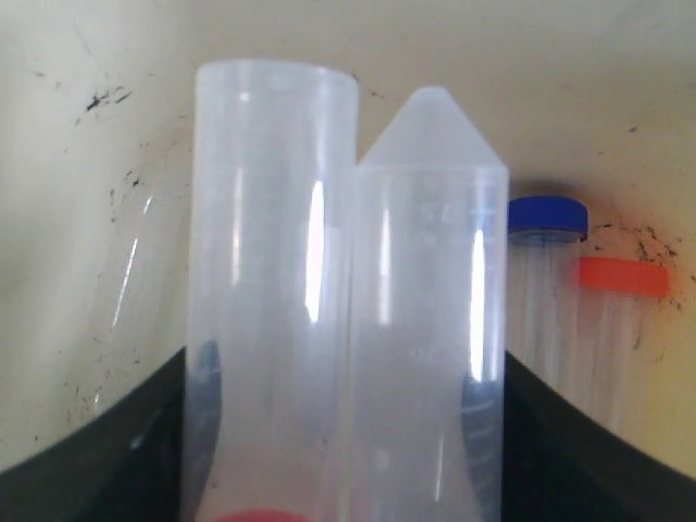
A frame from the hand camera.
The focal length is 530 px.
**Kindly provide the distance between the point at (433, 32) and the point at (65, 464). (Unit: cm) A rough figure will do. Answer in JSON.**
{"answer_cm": 12}

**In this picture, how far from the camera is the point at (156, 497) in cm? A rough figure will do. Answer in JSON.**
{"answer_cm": 8}

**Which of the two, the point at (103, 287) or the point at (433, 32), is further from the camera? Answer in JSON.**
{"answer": "point at (103, 287)"}

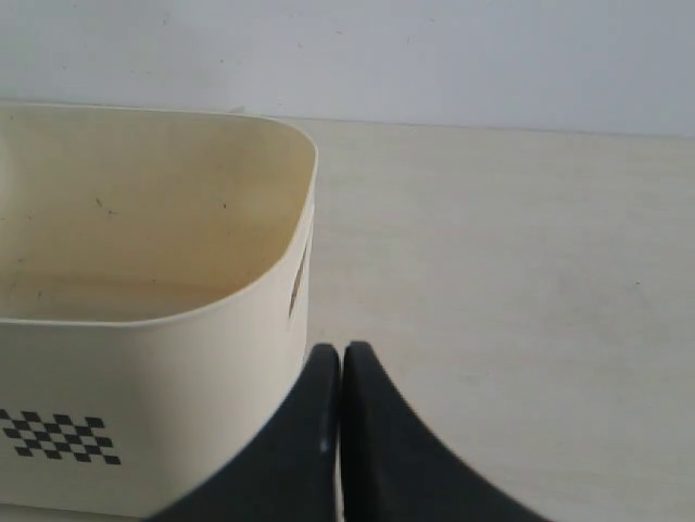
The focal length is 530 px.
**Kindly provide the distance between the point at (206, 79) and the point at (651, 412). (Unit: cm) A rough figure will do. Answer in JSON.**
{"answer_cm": 57}

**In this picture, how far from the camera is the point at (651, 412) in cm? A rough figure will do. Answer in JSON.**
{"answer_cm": 31}

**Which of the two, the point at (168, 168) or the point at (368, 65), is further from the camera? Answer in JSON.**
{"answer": "point at (368, 65)"}

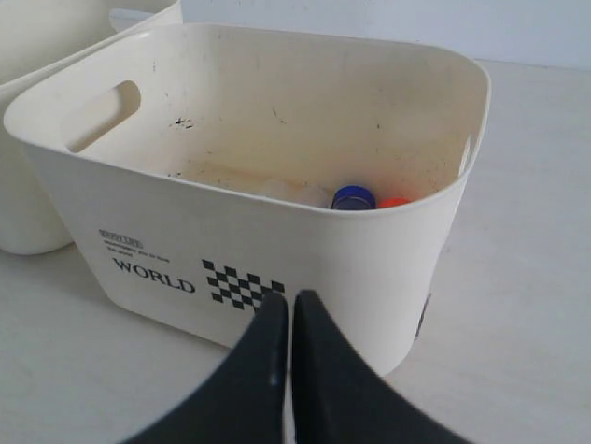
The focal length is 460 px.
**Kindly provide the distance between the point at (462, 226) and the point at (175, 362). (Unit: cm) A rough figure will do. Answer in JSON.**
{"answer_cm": 23}

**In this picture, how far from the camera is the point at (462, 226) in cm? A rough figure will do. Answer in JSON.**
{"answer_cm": 37}

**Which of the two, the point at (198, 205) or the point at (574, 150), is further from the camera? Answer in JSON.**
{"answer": "point at (574, 150)"}

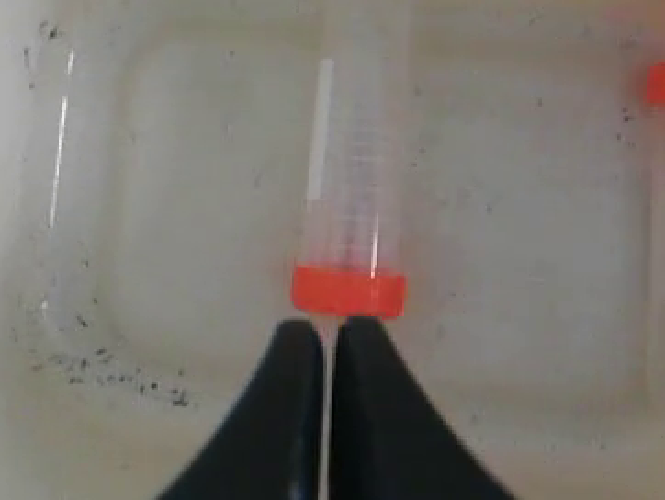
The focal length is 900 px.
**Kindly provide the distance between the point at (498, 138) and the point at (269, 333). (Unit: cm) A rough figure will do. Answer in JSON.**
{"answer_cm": 10}

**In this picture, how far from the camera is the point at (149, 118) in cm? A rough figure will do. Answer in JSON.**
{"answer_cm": 29}

